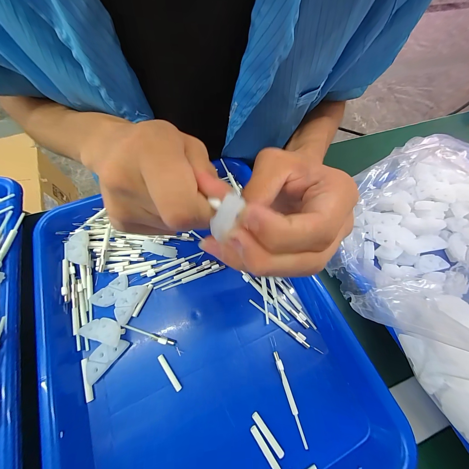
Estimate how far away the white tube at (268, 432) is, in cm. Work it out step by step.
Edges: (253, 413), (283, 457)
Real size: about 4.4 cm
Apparent size = sqrt((283 - 253)^2 + (457 - 413)^2) = 53 px
Focal length: about 210 px
Distance from the camera = focal length * real size / apparent size = 210 * 4.4 / 53 = 17.4 cm
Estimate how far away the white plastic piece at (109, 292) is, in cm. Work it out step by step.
Edges: (90, 303), (127, 276)
Real size: about 4.6 cm
Apparent size = sqrt((127 - 90)^2 + (303 - 276)^2) = 46 px
Distance from the camera = focal length * real size / apparent size = 210 * 4.6 / 46 = 21.0 cm
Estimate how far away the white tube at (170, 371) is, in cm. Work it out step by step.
Edges: (159, 355), (180, 391)
Real size: about 3.7 cm
Apparent size = sqrt((180 - 159)^2 + (391 - 355)^2) = 42 px
Distance from the camera = focal length * real size / apparent size = 210 * 3.7 / 42 = 18.5 cm
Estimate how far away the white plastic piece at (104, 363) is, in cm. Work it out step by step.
Edges: (126, 340), (87, 381)
Real size: about 5.1 cm
Apparent size = sqrt((126 - 87)^2 + (381 - 340)^2) = 57 px
Distance from the camera = focal length * real size / apparent size = 210 * 5.1 / 57 = 18.8 cm
